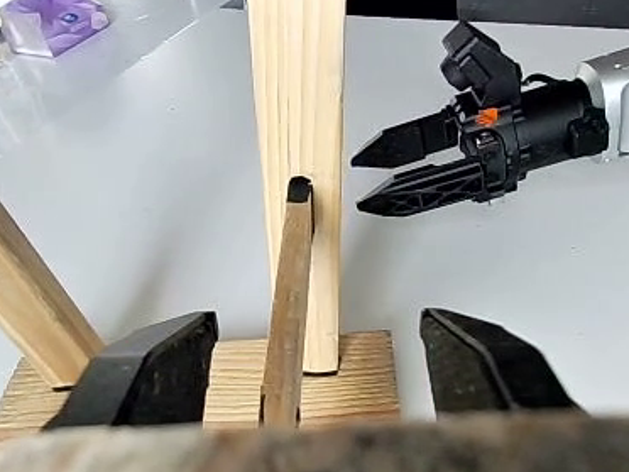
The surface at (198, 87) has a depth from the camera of 0.637 metres.
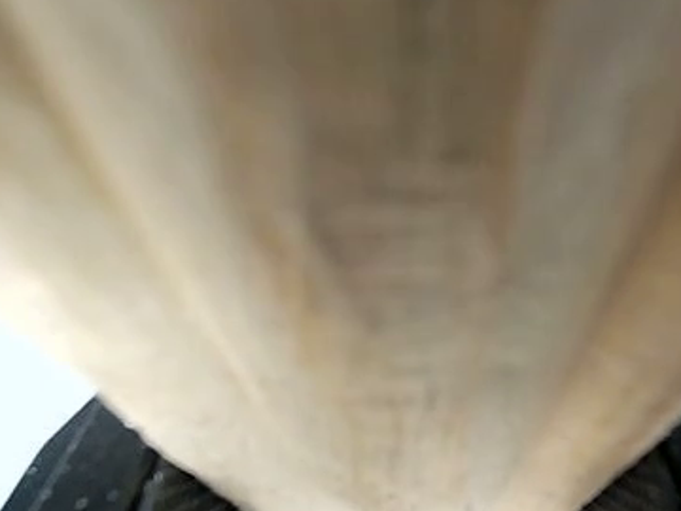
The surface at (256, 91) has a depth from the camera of 0.039 metres.
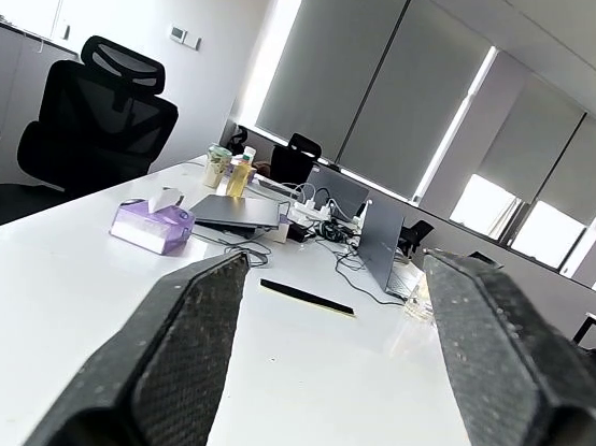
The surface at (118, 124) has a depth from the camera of 1.552 metres.
